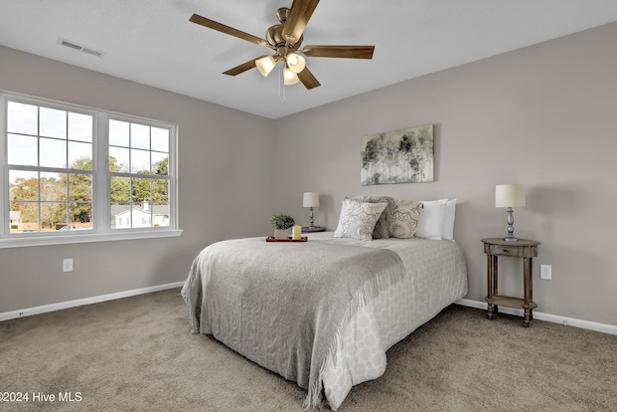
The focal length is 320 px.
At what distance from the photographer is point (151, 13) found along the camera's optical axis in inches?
98.8

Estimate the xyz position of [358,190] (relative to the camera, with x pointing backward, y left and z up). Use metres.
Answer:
(-4.33, -0.68, 0.21)

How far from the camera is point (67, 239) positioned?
3.35 meters

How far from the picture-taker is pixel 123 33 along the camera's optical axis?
9.14 ft

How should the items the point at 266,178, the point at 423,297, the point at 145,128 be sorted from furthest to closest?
the point at 266,178
the point at 145,128
the point at 423,297

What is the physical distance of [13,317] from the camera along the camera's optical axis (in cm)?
306

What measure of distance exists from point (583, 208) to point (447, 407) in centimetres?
222

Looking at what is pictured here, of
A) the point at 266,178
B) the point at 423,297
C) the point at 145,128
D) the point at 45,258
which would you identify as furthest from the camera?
the point at 266,178

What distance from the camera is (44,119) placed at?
131 inches

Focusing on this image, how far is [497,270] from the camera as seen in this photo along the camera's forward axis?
3.16 metres

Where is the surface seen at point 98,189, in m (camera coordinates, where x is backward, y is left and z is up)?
(-3.63, 2.39, 0.19)

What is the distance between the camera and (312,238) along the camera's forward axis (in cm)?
326

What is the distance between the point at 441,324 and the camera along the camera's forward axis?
9.32 feet

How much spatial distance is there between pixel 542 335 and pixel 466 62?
8.89 feet

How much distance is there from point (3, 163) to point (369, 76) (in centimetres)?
385

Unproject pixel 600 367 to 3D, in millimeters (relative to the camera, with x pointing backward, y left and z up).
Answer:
(-2058, -1901, -1050)

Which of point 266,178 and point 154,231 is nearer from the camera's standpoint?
point 154,231

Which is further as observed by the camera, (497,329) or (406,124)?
(406,124)

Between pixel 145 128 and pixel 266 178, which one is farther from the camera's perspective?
pixel 266 178

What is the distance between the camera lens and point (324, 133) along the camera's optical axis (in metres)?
4.77

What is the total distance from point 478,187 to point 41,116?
4607mm

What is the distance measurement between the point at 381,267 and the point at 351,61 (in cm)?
229

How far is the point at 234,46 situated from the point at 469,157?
104 inches
